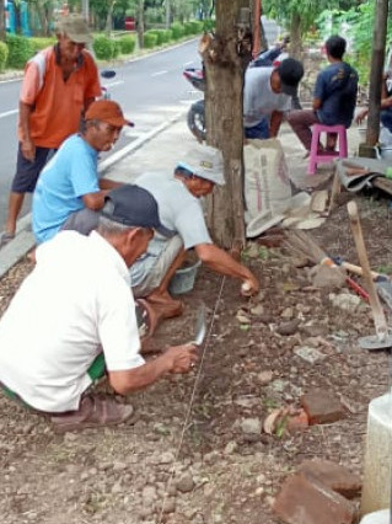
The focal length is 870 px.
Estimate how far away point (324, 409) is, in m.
3.77
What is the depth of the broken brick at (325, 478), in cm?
317.2
